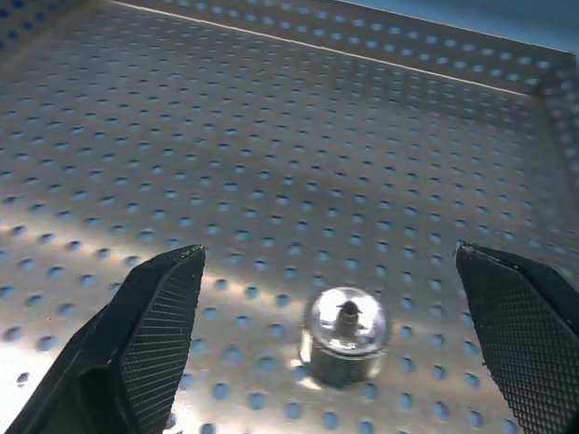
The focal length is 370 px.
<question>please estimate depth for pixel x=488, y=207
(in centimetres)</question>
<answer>30.3 centimetres.</answer>
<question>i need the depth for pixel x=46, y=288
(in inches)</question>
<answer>8.4 inches.</answer>
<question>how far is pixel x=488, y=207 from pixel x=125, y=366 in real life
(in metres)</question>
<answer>0.309 metres.</answer>
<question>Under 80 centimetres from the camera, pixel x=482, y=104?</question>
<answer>Yes.</answer>
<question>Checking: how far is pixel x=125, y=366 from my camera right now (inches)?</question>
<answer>2.4 inches.</answer>
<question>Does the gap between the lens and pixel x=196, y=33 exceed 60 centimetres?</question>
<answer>No.</answer>
